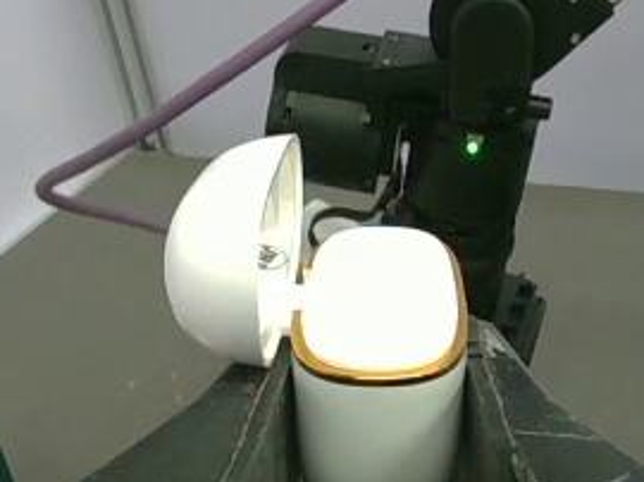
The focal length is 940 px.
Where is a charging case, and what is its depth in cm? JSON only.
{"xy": [370, 318], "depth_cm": 12.1}
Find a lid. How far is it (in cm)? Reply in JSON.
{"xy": [237, 225], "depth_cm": 11.8}
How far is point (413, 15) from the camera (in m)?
0.84
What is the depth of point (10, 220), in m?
0.86
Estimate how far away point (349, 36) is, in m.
0.43
